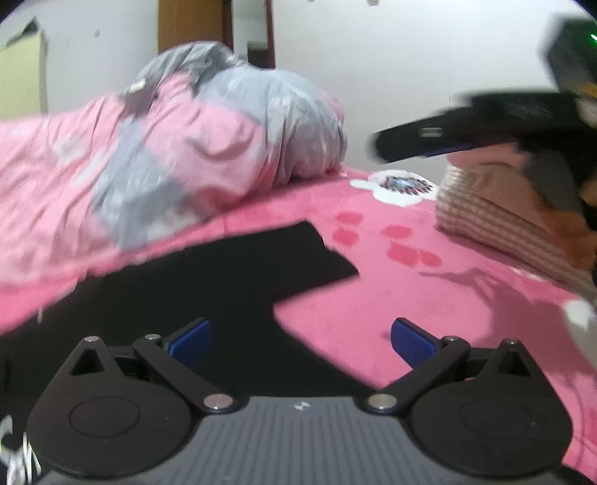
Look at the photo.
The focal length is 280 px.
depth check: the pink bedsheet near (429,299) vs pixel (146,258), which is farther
From the camera's viewpoint, the farther of the pink bedsheet near (429,299) and pixel (146,258) is pixel (146,258).
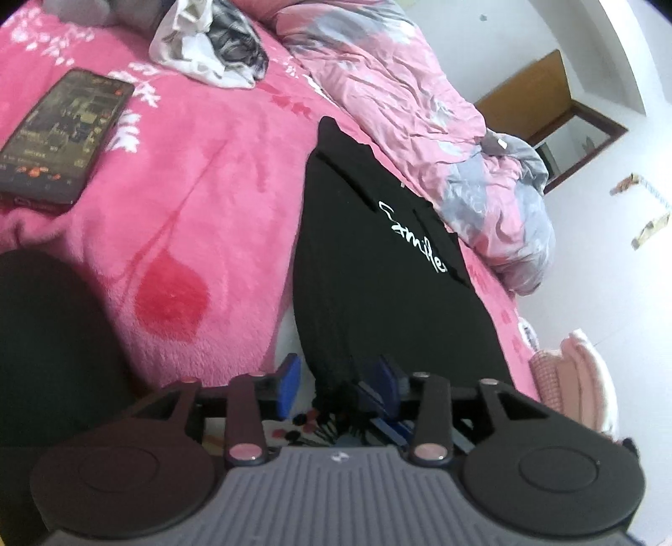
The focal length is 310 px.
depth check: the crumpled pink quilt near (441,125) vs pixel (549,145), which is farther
From the camera's viewpoint, the farther of the crumpled pink quilt near (441,125) and pixel (549,145) is pixel (549,145).
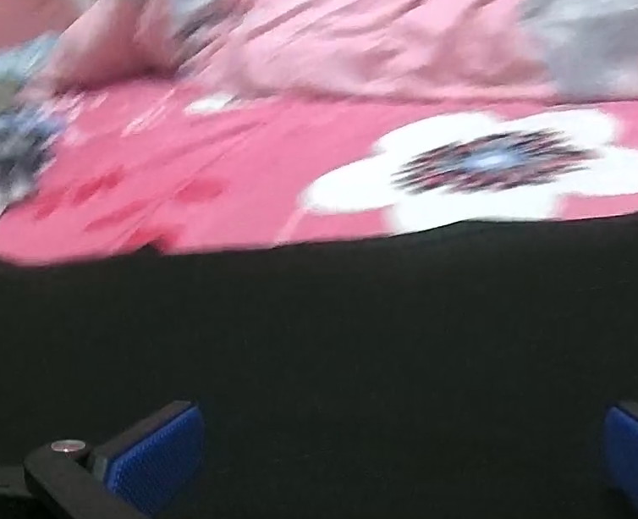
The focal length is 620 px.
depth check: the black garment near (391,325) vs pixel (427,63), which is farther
From the camera's viewpoint, the farther of the black garment near (391,325) and pixel (427,63) is pixel (427,63).
